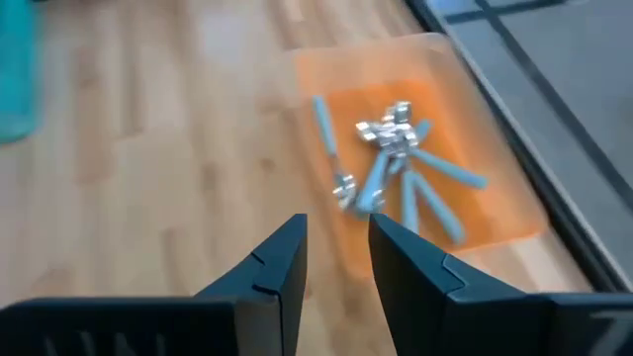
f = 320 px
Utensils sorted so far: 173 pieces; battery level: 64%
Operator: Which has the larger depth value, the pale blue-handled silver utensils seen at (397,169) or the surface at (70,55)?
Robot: The surface at (70,55).
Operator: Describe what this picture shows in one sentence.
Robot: A dark two-fingered gripper is held above a wooden surface, facing an orange plastic container holding silver utensils with pale blue handles.
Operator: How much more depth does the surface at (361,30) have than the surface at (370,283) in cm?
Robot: Roughly 14.9 cm.
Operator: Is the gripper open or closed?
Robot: The gripper is open, with a gap between its fingers.
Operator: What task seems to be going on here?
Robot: Picking up or sorting utensils
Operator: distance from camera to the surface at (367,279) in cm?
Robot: Roughly 31.9 cm.
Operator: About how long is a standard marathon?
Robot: About 42 kilometres
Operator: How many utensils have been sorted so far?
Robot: 173 pieces have been sorted so far.
